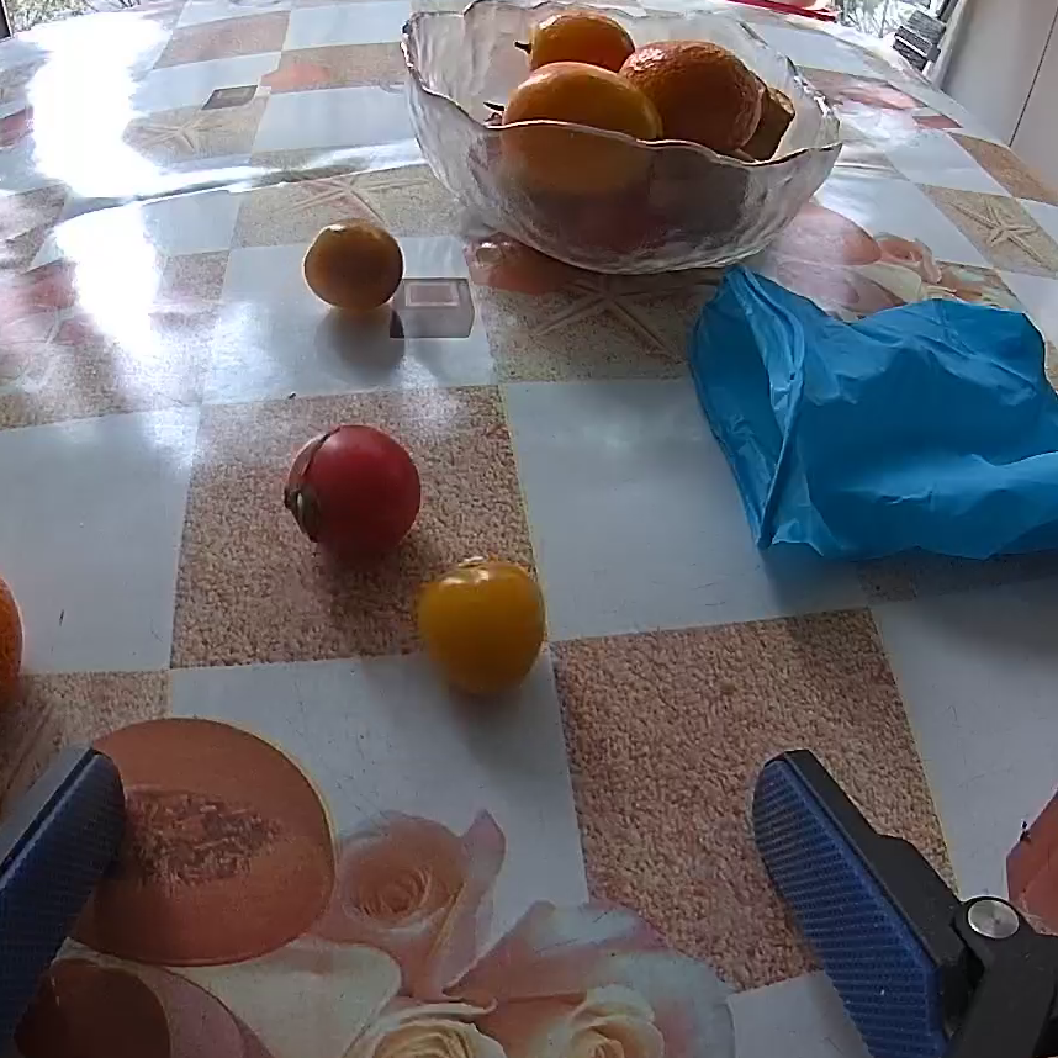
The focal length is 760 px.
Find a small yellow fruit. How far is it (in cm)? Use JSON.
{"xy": [480, 620], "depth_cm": 11.4}
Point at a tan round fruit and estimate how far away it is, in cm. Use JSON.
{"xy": [707, 98], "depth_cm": 15.6}
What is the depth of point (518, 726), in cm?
12.0
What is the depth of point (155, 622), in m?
0.130
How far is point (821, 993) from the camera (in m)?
0.092
